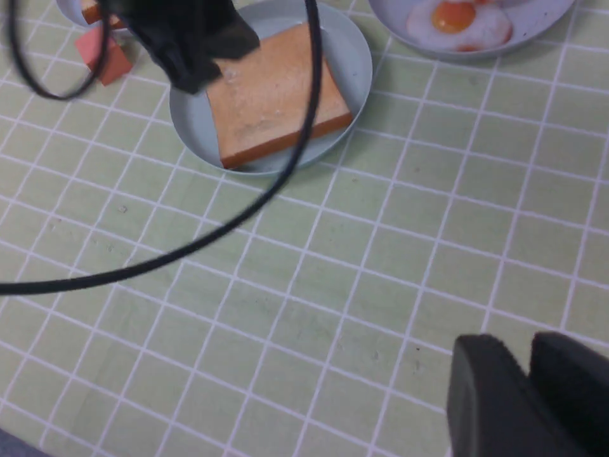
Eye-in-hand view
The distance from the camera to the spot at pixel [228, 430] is 427 millimeters.
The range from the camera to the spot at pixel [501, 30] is 508 millimeters.
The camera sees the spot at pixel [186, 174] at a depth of 528 millimeters.
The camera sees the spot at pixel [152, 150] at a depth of 548 millimeters.
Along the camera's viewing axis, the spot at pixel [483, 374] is 96 millimeters out.
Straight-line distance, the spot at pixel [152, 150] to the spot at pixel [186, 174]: 49 millimeters.
